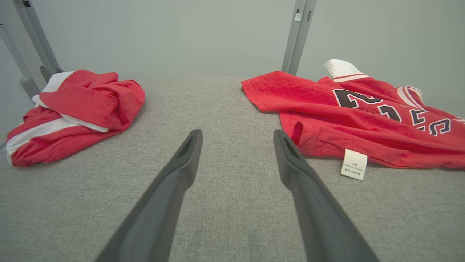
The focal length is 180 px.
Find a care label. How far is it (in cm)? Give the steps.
Position in the image: (354, 165)
Opposite edges: (351, 177), (357, 152)
Size in the image = sqrt((357 - 351)**2 + (177 - 152)**2) = 26 px
Real size ~ 3.1 cm
Distance = focal length * real size / size in the image = 180 * 3.1 / 26 = 21.5 cm
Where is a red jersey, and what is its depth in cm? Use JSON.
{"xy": [326, 120], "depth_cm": 27.6}
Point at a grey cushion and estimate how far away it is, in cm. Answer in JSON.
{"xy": [225, 203], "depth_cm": 17.6}
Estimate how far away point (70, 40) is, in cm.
67.8
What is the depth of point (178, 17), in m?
0.63
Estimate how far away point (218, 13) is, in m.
0.62
